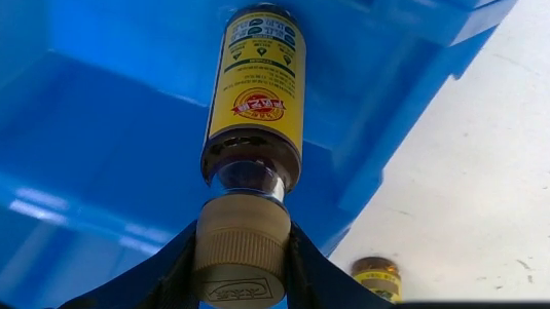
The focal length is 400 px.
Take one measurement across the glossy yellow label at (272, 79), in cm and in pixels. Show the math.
Real size ≈ 3.9 cm
Edge pixels: (219, 71), (304, 85)
Apparent size = √((304 - 219)² + (85 - 71)²) = 86 px
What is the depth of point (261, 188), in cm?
13.4
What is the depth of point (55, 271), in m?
0.32
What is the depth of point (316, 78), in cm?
24.8
